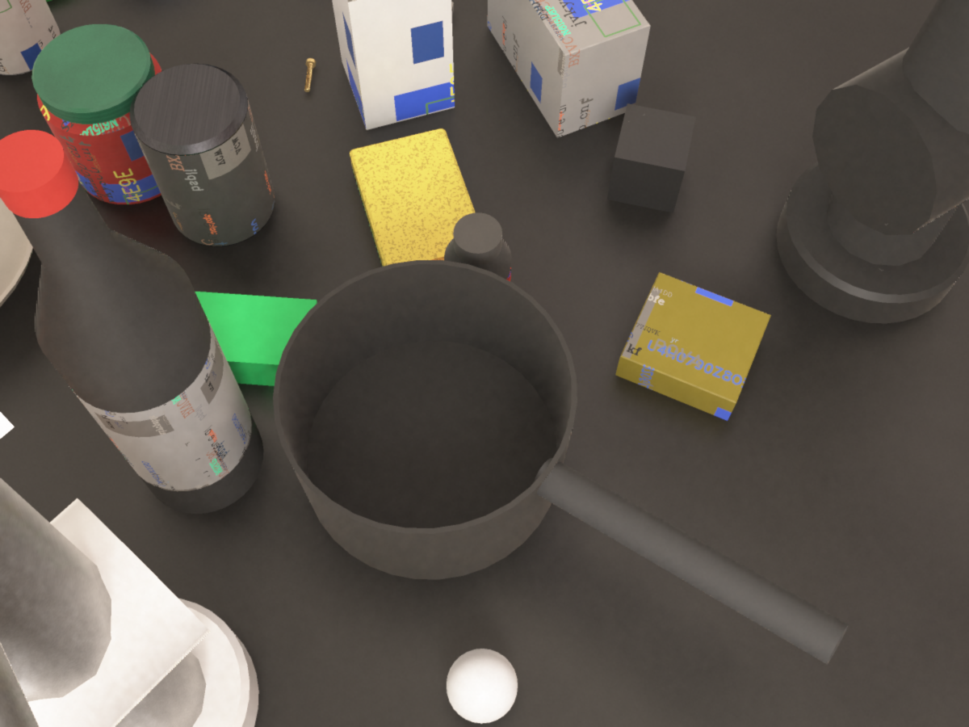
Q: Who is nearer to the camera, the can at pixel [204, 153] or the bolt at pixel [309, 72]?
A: The can
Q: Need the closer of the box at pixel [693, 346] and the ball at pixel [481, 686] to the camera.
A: The ball
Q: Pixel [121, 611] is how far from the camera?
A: 435 mm
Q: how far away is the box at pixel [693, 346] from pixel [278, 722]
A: 340 mm
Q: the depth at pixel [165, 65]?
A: 829 mm
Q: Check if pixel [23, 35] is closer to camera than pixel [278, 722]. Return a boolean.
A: False
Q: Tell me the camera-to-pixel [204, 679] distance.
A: 582 mm
